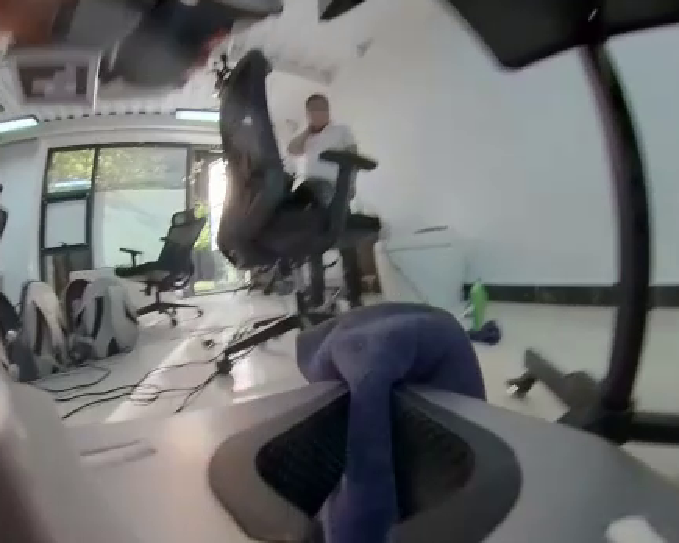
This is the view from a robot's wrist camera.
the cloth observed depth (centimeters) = 9.3
